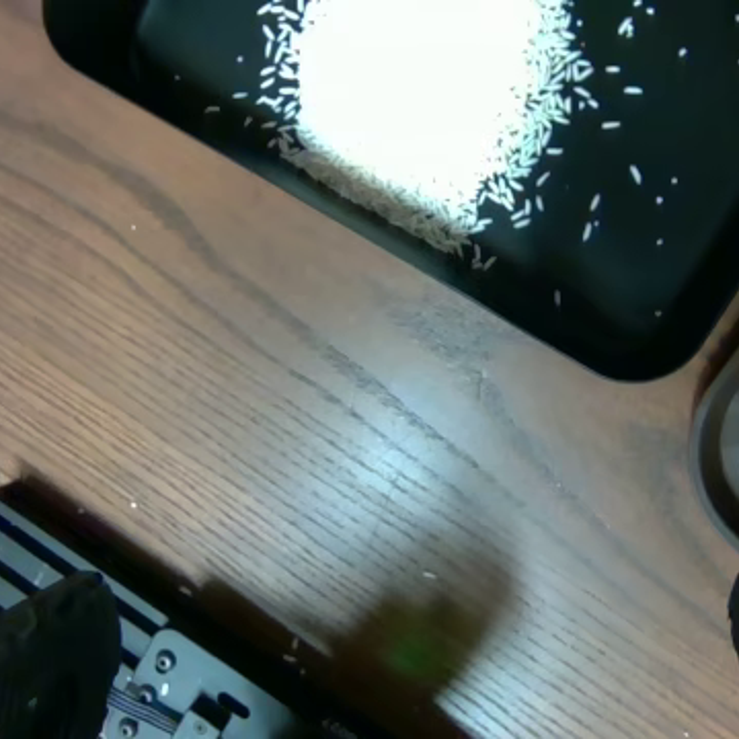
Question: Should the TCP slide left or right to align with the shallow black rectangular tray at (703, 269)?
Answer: Right.

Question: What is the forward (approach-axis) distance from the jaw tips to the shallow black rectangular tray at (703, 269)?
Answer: 169 mm.

